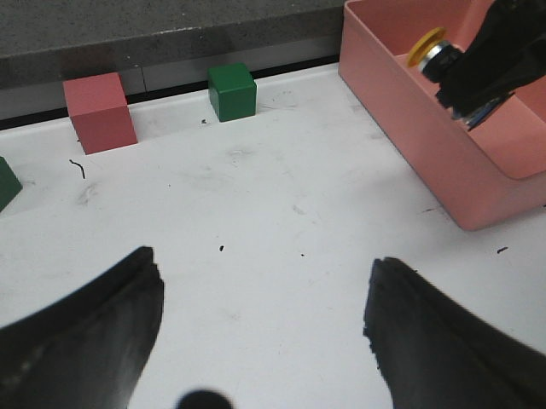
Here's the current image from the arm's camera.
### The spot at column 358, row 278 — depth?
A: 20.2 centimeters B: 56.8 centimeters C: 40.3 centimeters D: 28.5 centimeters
C

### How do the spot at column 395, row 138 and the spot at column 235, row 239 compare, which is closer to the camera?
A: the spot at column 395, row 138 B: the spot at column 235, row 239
B

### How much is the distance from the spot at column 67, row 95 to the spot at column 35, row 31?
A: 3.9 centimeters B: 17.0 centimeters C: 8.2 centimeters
C

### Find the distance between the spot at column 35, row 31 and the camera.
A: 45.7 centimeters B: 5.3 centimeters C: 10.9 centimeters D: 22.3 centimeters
A

